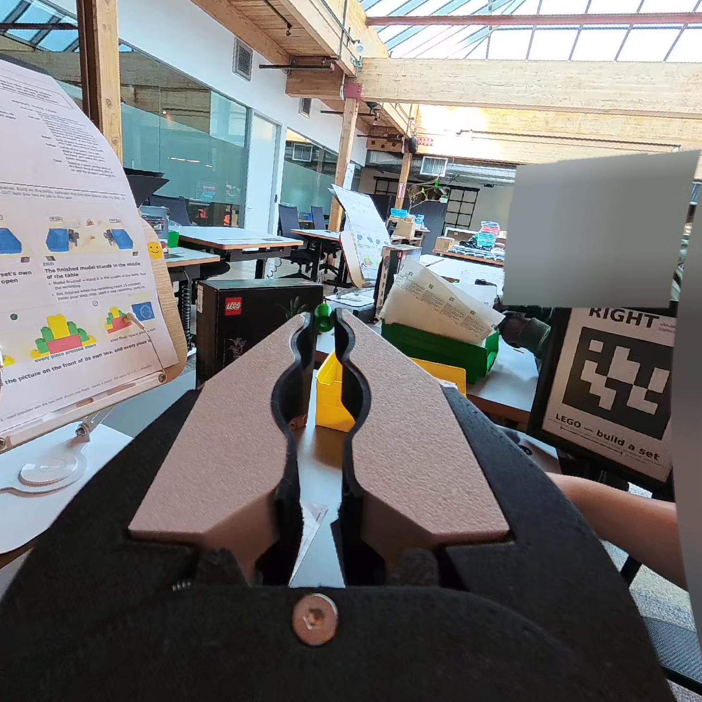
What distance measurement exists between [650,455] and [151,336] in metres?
0.794

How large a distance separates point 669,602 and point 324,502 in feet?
4.679

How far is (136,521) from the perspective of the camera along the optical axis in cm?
6.4

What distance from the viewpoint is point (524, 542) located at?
0.213 feet

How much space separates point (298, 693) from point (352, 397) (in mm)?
66

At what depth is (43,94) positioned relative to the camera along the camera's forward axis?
0.452 meters

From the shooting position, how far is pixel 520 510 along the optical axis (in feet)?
0.228

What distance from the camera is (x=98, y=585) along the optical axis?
5.5 cm

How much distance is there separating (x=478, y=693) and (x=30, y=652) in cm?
5.6

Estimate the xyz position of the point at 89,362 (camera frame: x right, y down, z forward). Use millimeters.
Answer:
(-304, 13, 427)

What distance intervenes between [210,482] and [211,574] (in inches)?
0.69

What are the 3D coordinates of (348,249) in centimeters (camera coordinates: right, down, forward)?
(-2.0, -39.3, 151.1)

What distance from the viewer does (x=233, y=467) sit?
74 millimetres

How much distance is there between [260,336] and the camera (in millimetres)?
570

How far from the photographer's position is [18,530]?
0.403m

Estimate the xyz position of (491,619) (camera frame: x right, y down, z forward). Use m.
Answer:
(0.018, 0.035, 0.051)

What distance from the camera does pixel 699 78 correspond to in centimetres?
482.4
